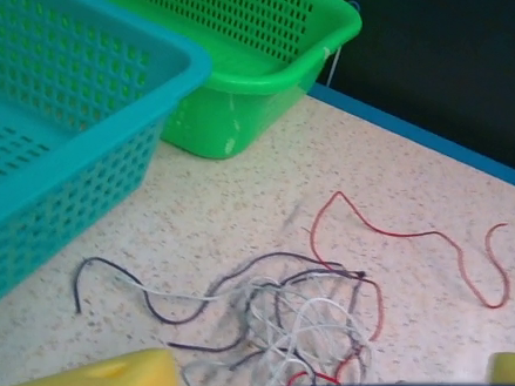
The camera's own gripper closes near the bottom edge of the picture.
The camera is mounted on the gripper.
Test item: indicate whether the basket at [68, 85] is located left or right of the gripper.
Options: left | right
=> left
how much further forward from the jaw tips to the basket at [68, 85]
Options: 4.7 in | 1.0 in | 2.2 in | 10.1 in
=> 10.1 in
